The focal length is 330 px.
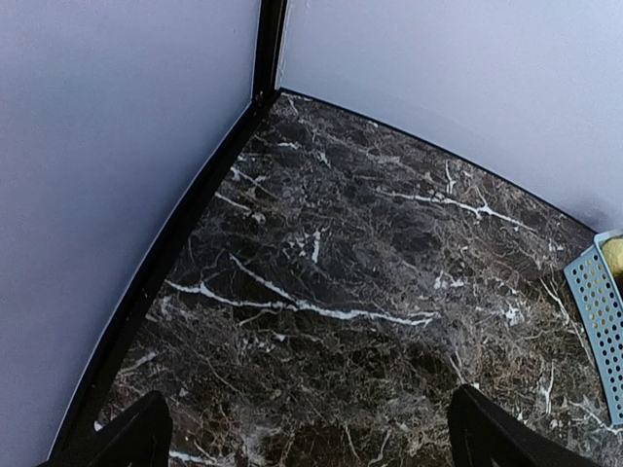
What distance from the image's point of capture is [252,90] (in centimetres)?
49.8

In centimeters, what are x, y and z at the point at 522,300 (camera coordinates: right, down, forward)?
(29.1, 8.7, 37.3)

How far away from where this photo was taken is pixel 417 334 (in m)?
0.329

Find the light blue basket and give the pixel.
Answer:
(600, 320)

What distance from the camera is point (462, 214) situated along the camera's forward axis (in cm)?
42.8

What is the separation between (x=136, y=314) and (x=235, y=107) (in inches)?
12.29

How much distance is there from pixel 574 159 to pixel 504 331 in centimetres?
34.0

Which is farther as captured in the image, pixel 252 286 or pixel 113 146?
pixel 252 286

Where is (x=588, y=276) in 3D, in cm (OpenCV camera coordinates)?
(41.3, 6.1, 35.8)

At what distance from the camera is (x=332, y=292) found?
0.339m

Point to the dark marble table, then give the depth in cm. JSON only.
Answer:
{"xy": [341, 254], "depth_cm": 36.4}

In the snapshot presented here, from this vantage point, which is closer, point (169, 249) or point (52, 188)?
point (52, 188)

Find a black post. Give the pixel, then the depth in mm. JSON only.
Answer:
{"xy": [269, 43], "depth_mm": 444}

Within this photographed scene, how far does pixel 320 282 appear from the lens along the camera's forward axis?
0.342 m

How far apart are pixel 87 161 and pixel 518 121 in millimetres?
558

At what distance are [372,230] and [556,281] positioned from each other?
310mm

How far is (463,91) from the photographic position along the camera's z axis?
16.98 inches

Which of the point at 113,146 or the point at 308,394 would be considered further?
the point at 308,394

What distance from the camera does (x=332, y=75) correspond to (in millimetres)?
487

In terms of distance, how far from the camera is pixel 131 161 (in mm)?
256
